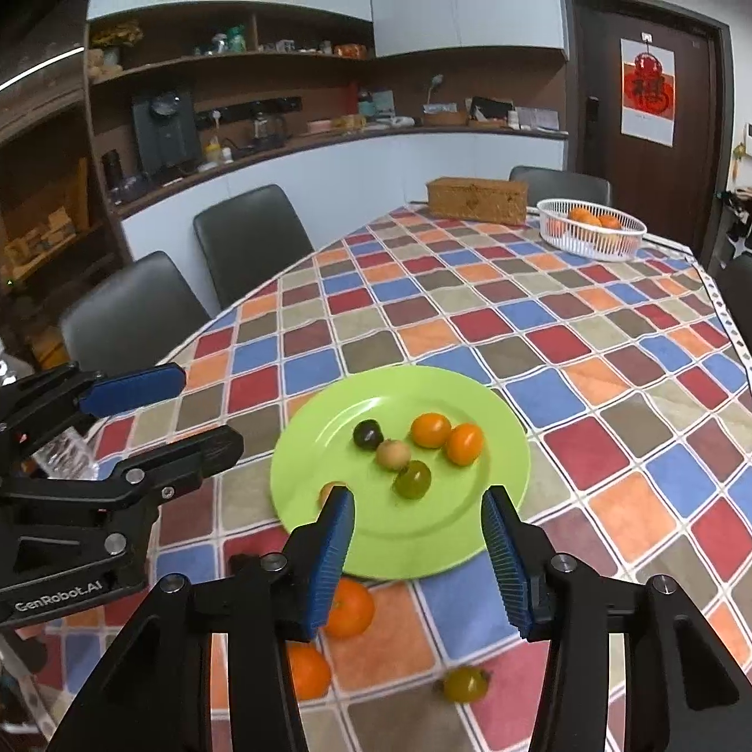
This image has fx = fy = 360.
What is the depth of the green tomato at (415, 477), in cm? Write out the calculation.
Real size: about 2.9 cm
Endpoints: (402, 495), (425, 465)
Size in pixels = sqrt((425 - 402)^2 + (495 - 465)^2) = 38 px
Distance = focal length * real size / size in pixels = 360 * 2.9 / 38 = 27.5 cm
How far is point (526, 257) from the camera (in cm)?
63.1
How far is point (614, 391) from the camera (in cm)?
35.4
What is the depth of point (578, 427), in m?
0.323
